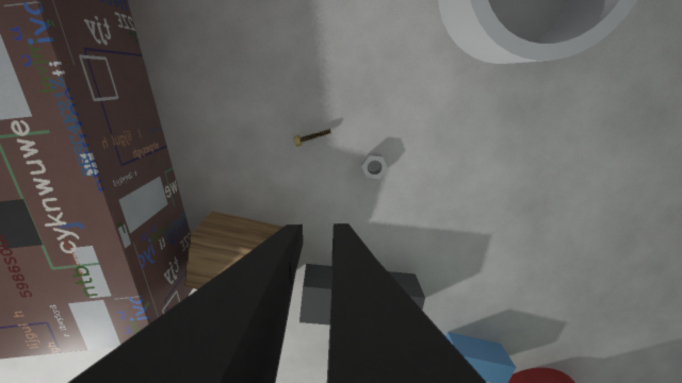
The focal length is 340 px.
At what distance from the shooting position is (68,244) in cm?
17.9

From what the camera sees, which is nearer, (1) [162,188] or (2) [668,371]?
(1) [162,188]

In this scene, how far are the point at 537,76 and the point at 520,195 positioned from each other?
0.085 meters

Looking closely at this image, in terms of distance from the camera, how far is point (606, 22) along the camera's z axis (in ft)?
0.577

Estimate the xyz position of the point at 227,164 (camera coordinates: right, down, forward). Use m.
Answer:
(-0.081, -0.019, 0.243)

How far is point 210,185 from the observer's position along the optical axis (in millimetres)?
248

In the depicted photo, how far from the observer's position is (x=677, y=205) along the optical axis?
0.263m

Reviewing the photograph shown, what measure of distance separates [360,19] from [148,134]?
0.499 ft

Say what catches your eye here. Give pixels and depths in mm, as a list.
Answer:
- bolt (310, 136): 233 mm
- block (222, 245): 217 mm
- box (82, 182): 169 mm
- nut (377, 172): 242 mm

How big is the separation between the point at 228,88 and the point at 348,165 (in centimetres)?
9.6

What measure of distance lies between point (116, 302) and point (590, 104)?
0.325 m

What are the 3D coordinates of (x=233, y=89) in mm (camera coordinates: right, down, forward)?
(-71, -68, 227)

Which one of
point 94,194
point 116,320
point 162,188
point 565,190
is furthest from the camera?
point 565,190

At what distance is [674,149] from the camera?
0.248 meters

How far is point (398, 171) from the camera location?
9.78 inches

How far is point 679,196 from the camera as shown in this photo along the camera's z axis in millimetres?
260

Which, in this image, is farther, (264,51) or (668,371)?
(668,371)

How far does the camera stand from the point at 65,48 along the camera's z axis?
0.510 ft
